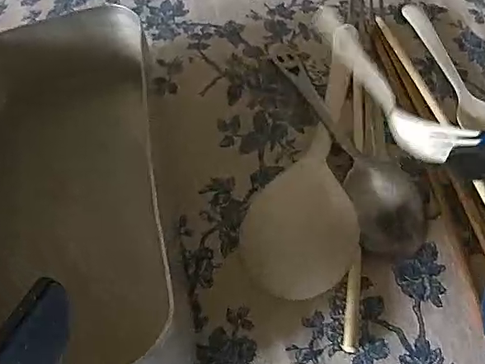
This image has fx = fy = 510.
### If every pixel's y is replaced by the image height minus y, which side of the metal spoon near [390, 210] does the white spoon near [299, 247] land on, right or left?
Left

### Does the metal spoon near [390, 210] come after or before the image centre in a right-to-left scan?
Before

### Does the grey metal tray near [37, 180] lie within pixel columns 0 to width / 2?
Yes

